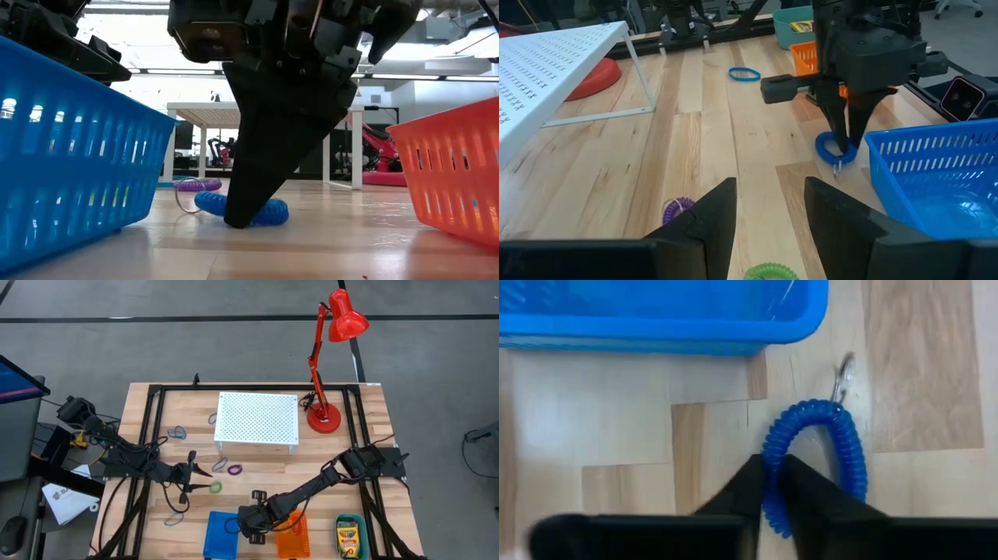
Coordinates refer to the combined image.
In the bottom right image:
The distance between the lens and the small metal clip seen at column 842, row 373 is 101 mm.
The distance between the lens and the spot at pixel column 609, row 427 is 107 mm.
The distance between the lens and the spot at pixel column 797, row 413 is 95 mm.
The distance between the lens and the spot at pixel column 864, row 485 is 95 mm.
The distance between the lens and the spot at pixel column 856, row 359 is 101 mm.
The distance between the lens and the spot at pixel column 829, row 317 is 102 mm.
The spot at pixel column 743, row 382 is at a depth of 104 mm.
